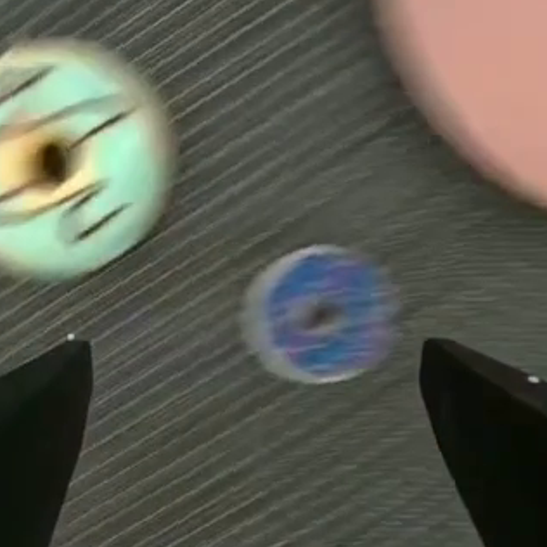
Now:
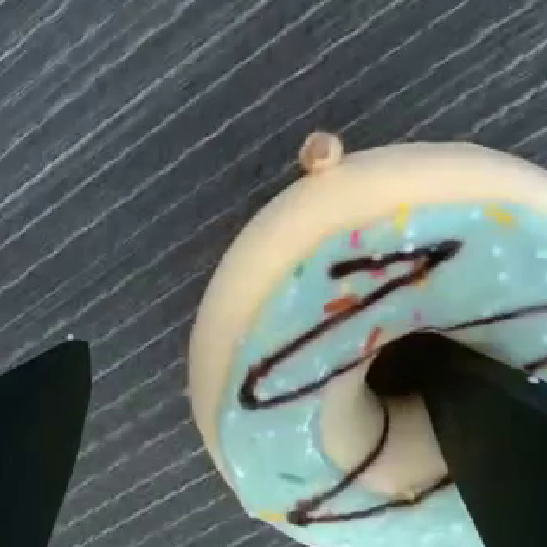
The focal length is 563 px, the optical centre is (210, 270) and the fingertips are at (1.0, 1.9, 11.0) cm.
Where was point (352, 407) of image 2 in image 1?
[14, 163]
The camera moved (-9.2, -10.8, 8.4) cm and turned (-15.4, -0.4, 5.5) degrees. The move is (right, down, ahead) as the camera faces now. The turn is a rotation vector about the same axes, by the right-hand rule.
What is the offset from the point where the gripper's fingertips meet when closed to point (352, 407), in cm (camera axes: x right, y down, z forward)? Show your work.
Same point in image 1: (14, 163)
Lens distortion: small
With the camera's turn undone = (14, 163) rotated by (15.4, 0.4, -5.5) degrees = (-17, 16)
Shift in y = 16 − 407 = -391 px
Pixels from centre = 16 − 270 = -254 px
Depth = (focal length × move down − pixels from centre × move ahead) / shift = (563 × (-10.8) − (-254) × 8.4) / (-391) = (-6080.4 − (-2133.6)) / (-391) = -3946.8 / (-391) = 10.1 cm
Right of the camera = (x − centre x) × depth / focal length = (352 − 210) × 10.1 / 563 = 2.5 cm
Down from the camera = (y − centre y) × depth / focal length = (407 − 270) × 10.1 / 563 = 2.5 cm
Offset = (right, down, depth) − fingertips = (2.5, 2.5, 10.1) − (1.0, 1.9, 11.0) = (1.5, 0.6, -0.9) cm
If I closed now, would that point be between the fingertips? yes
